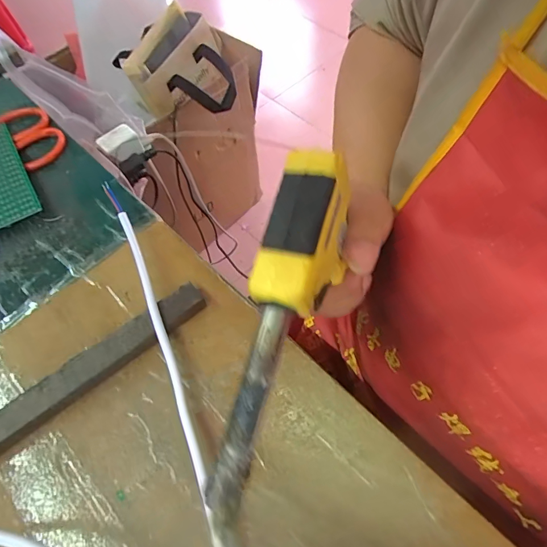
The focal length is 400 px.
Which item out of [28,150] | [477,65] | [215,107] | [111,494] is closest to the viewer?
[477,65]

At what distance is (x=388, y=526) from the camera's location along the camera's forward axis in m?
0.230

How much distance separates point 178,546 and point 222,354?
0.115 meters

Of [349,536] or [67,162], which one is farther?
[67,162]

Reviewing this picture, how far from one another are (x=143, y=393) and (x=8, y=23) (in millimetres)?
1987

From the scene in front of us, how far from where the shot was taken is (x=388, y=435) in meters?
0.256

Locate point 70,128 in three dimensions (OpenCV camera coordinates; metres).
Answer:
(-0.255, -0.182, 0.496)

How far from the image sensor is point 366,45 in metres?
0.353

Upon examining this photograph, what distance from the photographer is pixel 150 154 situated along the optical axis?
47.4cm

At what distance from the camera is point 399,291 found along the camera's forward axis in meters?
0.274

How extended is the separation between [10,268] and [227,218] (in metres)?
0.882

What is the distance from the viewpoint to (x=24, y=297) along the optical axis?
0.308 m

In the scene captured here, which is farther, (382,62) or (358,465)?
(382,62)

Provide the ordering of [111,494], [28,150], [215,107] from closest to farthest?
[111,494] < [28,150] < [215,107]

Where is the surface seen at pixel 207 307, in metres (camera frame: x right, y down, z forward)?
(-0.050, 0.026, 0.300)

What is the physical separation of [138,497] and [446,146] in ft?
0.925

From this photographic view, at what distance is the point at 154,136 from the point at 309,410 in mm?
395

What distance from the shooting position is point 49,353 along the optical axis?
28.8 cm

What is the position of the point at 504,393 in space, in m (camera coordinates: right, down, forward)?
(0.125, 0.065, 0.214)

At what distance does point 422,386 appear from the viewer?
27.2 centimetres

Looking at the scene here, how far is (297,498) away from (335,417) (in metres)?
0.054

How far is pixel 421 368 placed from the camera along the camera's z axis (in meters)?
0.266

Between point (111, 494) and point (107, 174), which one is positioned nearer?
point (111, 494)
